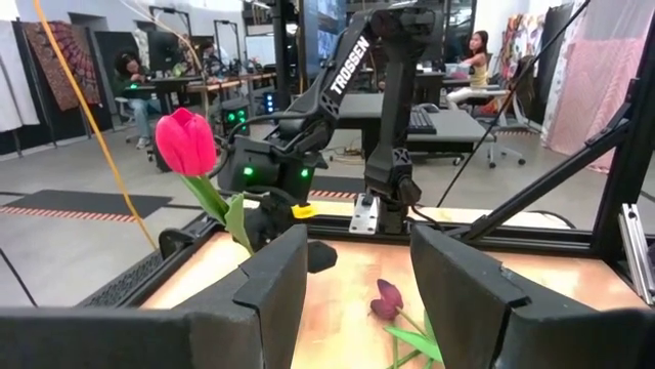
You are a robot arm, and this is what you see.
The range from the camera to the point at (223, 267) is 58.4 cm.
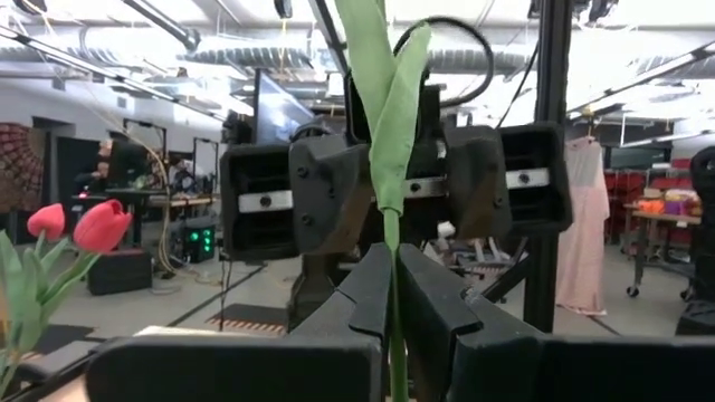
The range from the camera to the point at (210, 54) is 453.0 cm.
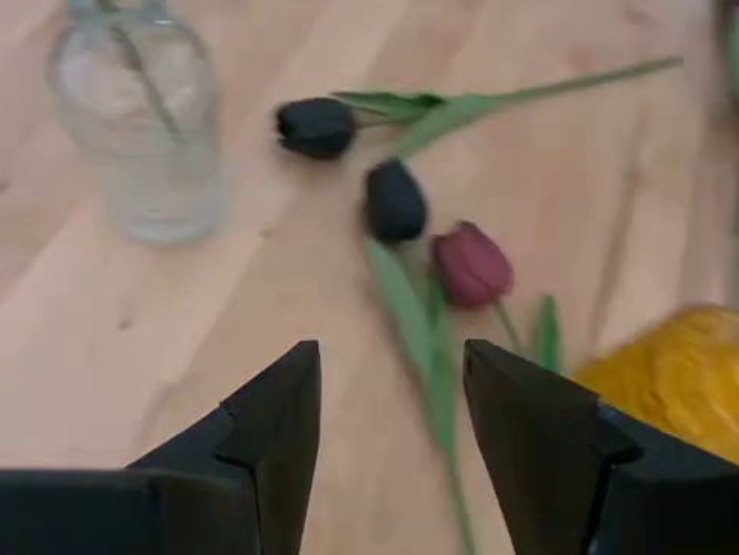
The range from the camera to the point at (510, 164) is 34.5 cm.
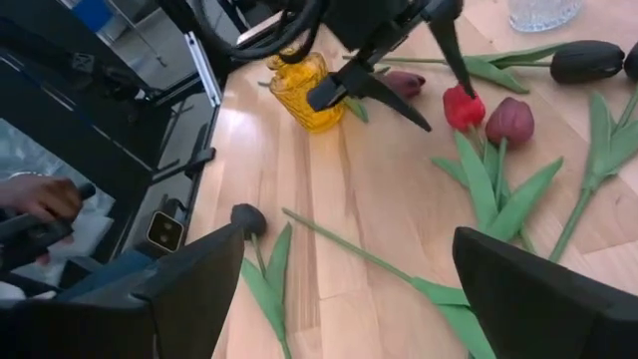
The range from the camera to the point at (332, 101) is 29.8 cm.
